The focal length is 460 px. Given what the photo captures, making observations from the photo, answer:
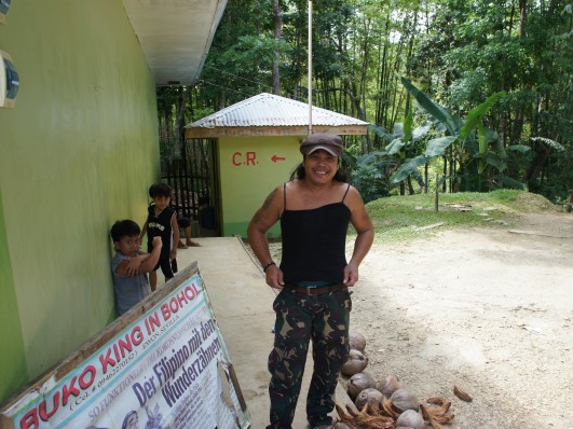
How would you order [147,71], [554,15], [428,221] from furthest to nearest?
[554,15] → [428,221] → [147,71]

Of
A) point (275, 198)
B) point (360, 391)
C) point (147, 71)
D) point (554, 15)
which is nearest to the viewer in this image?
point (275, 198)

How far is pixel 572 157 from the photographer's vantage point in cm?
1443

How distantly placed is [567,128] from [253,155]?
405 inches

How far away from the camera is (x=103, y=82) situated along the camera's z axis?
11.6ft

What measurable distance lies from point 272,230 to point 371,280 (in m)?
3.81

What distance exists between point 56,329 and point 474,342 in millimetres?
3881

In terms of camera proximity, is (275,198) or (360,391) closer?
(275,198)

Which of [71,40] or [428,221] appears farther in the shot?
[428,221]

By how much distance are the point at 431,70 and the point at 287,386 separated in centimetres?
1828

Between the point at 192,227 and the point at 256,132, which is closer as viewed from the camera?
the point at 256,132

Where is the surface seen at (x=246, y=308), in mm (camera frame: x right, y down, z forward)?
(-398, 945, 4657)

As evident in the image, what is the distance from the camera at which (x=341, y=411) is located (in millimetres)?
2802

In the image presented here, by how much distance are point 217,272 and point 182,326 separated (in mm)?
3838

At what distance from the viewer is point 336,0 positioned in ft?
55.6

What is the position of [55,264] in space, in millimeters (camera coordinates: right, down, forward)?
(-999, 217, 2037)

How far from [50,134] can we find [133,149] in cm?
324

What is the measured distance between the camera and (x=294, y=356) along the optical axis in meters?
2.39

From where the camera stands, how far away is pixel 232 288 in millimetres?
5355

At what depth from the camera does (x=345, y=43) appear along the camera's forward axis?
18879 mm

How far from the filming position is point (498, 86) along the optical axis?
14.5 metres

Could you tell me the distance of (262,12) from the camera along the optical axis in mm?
14494

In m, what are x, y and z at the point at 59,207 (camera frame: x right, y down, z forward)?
(-1.04, -0.03, 2.16)
